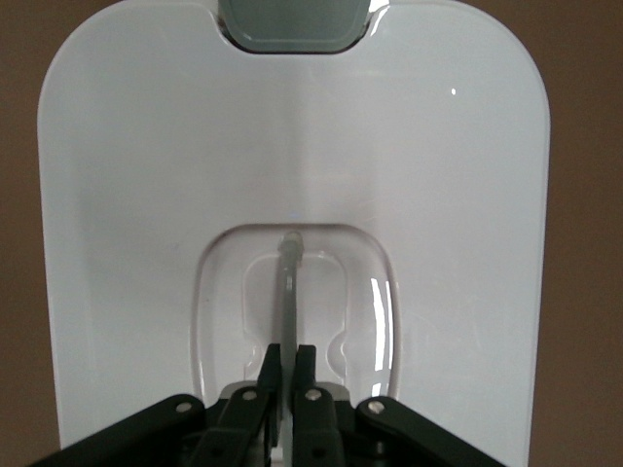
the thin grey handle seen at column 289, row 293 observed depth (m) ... 0.166
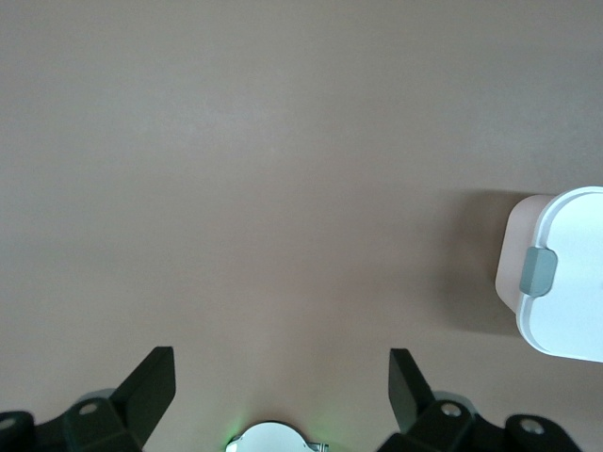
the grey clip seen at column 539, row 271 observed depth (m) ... 0.477
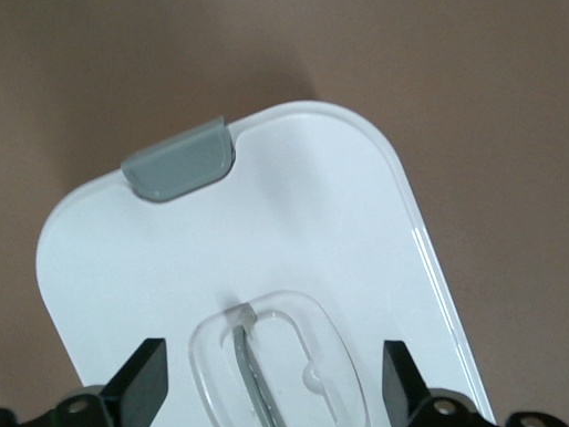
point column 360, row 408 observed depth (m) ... 0.271
